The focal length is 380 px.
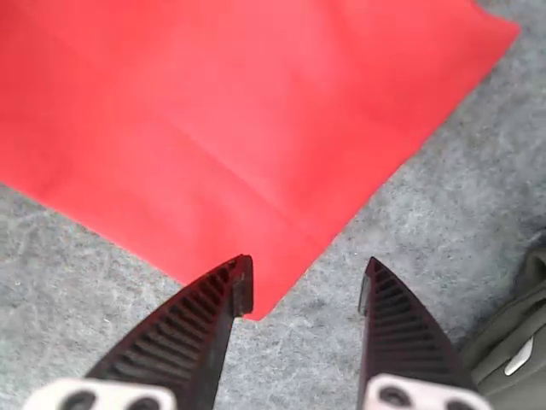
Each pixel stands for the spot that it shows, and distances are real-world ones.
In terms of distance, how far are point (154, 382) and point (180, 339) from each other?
14 mm

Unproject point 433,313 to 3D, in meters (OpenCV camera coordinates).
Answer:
(0.079, 0.056, 0.200)

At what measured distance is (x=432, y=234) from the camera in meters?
0.18

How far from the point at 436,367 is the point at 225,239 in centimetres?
11.5

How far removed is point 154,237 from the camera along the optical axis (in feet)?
0.59

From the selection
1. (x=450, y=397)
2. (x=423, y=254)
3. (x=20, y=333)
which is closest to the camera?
(x=450, y=397)

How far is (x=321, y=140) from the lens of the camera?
0.516ft

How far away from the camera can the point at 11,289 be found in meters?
0.20

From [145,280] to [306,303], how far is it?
82 mm

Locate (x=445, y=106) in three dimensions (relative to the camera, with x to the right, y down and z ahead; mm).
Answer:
(63, -38, 149)

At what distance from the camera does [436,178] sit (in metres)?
0.17

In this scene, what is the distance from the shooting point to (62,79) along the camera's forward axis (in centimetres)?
14.7

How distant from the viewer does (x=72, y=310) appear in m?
0.20

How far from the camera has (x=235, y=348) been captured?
21.4cm

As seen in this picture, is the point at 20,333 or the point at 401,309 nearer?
the point at 401,309

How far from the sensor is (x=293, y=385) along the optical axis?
227 mm

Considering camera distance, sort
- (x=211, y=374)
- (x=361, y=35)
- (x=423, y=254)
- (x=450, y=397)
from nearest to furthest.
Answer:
(x=450, y=397), (x=211, y=374), (x=361, y=35), (x=423, y=254)

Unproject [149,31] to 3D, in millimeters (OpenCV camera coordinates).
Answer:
(-48, -63, 140)

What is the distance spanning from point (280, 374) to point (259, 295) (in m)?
0.06

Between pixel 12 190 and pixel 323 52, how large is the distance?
0.479 feet

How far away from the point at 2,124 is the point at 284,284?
140 millimetres

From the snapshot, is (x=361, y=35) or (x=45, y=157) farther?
(x=45, y=157)
